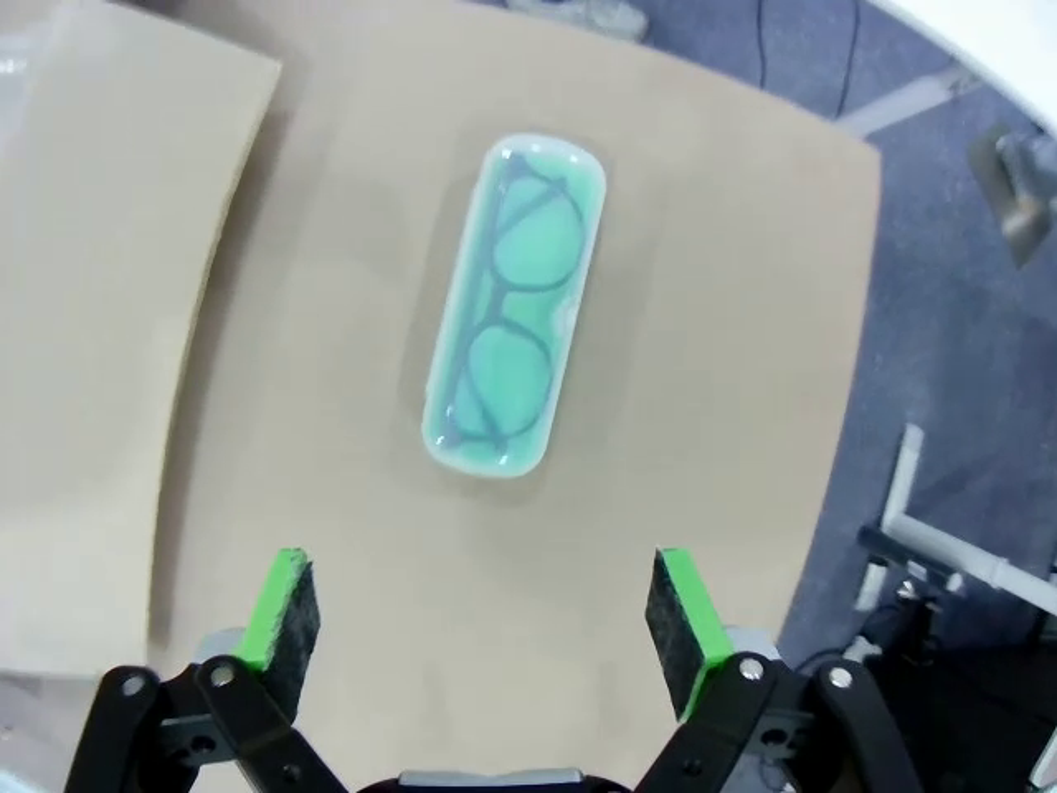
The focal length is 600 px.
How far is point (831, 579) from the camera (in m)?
1.283
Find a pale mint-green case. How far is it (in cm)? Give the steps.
Position in the image: (516, 293)
Endpoints: (473, 472), (552, 138)
Apparent size = sqrt((552 - 473)**2 + (472 - 138)**2) = 343 px
Actual size ~ 17.0 cm
Distance = focal length * actual size / apparent size = 600 * 17.0 / 343 = 29.7 cm
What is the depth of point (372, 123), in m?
0.275
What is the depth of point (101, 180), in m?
0.204
